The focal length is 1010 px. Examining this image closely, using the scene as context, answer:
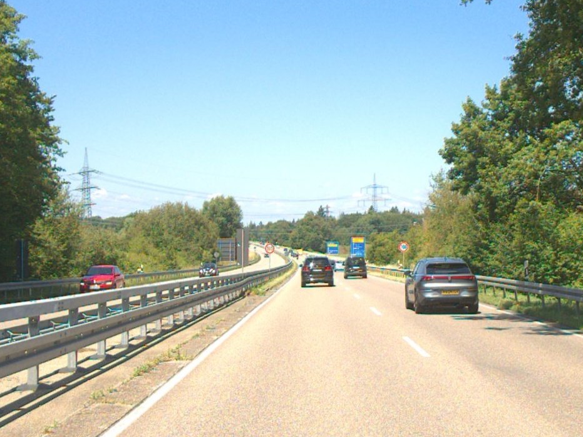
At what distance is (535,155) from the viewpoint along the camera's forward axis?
156ft

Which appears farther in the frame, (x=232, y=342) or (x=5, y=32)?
(x=5, y=32)

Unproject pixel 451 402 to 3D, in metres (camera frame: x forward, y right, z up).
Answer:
(10.76, 1.73, -1.89)

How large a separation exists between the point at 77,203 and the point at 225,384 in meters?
65.1

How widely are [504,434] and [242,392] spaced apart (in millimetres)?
3807

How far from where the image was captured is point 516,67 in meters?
28.3

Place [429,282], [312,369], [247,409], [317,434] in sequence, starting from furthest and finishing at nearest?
1. [429,282]
2. [312,369]
3. [247,409]
4. [317,434]

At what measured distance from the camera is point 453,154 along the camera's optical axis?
55.4 meters

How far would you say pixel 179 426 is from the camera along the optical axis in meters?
9.32

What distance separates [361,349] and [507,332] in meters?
4.99

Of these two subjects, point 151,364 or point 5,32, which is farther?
point 5,32

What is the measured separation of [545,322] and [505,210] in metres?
27.1

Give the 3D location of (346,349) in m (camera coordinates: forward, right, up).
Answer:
(17.37, 0.96, -2.14)

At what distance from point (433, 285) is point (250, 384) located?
15.3 metres

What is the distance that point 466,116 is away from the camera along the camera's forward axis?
55833mm

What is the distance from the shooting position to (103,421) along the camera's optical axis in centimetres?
961

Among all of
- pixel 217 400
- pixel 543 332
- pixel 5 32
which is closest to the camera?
pixel 217 400

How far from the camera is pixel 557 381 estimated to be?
12.7 meters

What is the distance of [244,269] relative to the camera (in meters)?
51.4

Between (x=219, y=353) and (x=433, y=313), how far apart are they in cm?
1212

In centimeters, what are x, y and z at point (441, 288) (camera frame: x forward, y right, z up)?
(2707, 404, -181)

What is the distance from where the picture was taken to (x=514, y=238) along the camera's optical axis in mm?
50491

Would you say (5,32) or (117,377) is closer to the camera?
(117,377)
